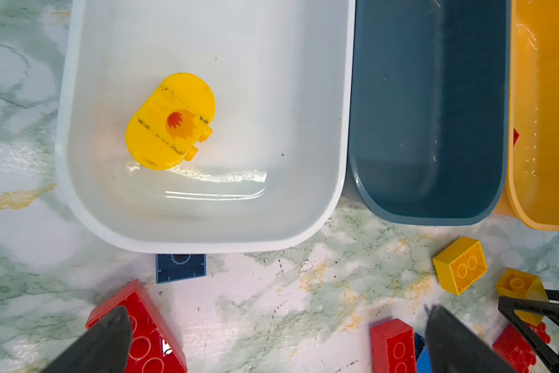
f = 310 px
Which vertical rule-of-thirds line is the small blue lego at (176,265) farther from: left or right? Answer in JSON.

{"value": "right"}

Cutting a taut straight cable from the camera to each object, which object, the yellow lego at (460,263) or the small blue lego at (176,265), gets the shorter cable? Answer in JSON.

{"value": "the small blue lego"}

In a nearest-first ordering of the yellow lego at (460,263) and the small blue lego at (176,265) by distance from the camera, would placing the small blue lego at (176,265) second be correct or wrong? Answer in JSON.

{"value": "wrong"}

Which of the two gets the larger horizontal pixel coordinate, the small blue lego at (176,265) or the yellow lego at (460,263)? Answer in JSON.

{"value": "the yellow lego"}

